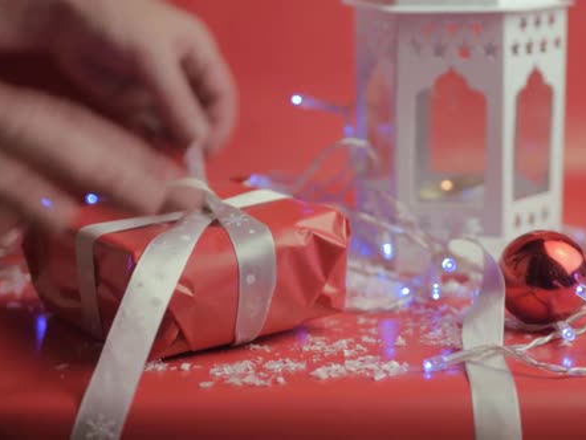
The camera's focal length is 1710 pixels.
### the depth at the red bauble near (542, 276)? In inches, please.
30.7 in

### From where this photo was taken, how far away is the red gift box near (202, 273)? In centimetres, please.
74.2 cm

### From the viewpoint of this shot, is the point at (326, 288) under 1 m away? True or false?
true

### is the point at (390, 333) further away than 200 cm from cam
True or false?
false

